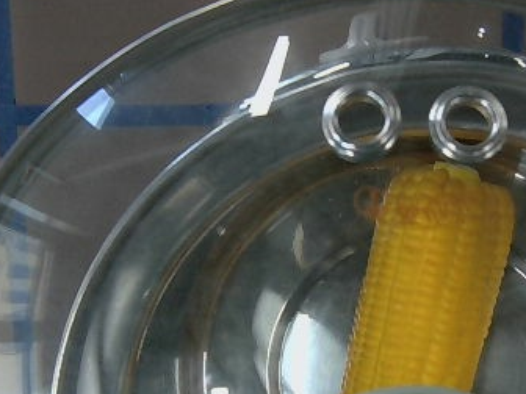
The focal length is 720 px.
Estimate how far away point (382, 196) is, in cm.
25.3
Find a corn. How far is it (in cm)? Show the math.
Position in the image: (432, 288)
Opposite edges: (364, 274), (496, 301)
Apparent size = √((496 − 364)² + (301 − 274)²) = 135 px
True size ≈ 4.9 cm
Distance = focal length × true size / apparent size = 720 × 4.9 / 135 = 26.1 cm
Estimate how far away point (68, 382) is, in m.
0.20
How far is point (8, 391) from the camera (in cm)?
19.8
